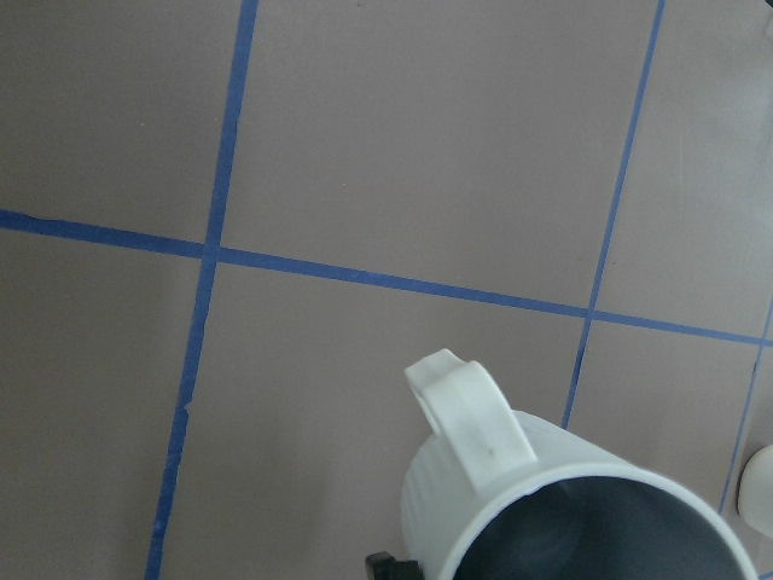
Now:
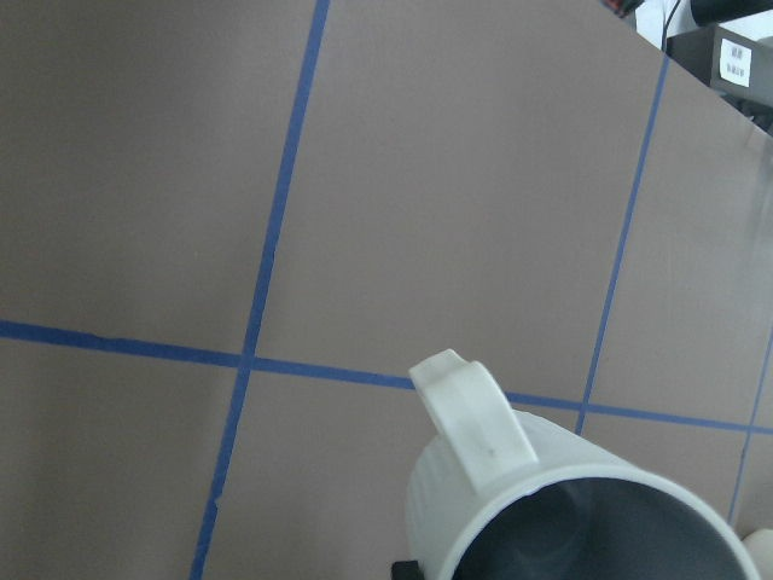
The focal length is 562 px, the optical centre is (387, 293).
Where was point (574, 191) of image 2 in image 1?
[578, 71]
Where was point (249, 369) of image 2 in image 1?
[215, 260]
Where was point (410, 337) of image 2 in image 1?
[397, 231]
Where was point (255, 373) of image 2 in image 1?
[222, 266]
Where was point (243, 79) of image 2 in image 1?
out of view
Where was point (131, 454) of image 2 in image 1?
[83, 354]
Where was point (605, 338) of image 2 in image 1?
[612, 240]
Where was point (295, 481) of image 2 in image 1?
[275, 387]
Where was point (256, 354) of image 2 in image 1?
[222, 244]
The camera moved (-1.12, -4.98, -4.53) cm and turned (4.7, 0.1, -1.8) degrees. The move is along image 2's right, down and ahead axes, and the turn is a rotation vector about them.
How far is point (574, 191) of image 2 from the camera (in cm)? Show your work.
Match in image 1: (578, 71)
Lens distortion: small
Without the rotation = (578, 71) rotated by (-4.7, -0.1, 1.8) degrees = (578, 129)
Parallax in y = 129 - 191 = -62 px
Pixels from centre = 129 - 293 = -164 px
Depth = (focal length * move down - pixels from centre * move ahead) / parallax = (562 * (-4.98) - (-164) * (-4.53)) / (-62) = (-2798.76 - 742.92) / (-62) = -3541.68 / (-62) = 57.1 cm
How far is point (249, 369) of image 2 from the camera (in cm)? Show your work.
Match in image 1: (215, 260)
Lens distortion: small
Without the rotation = (215, 260) rotated by (-4.7, -0.1, 1.8) degrees = (215, 301)
Parallax in y = 301 - 369 = -68 px
Pixels from centre = 301 - 293 = 8 px
Depth = (focal length * move down - pixels from centre * move ahead) / parallax = (562 * (-4.98) - 8 * (-4.53)) / (-68) = (-2798.76 - (-36.24)) / (-68) = -2762.52 / (-68) = 40.6 cm
